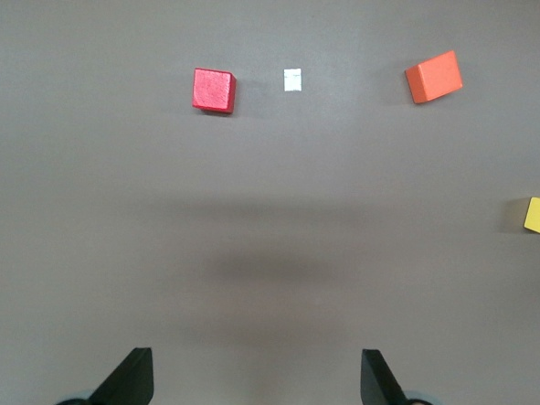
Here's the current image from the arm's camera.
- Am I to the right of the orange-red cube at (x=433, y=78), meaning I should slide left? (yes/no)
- no
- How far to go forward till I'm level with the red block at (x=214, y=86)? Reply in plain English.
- To be level with the red block at (x=214, y=86), the gripper must still advance 32.2 centimeters.
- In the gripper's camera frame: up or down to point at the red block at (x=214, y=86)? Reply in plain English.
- In the wrist camera frame, the gripper points at the red block at (x=214, y=86) by going up.
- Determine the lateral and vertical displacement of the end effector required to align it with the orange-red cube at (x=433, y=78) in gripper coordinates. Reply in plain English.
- The in-plane displacement from the gripper axis to the orange-red cube at (x=433, y=78) amounts to 21.1 centimeters right and 22.6 centimeters up.
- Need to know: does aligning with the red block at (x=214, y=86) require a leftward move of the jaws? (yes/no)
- yes
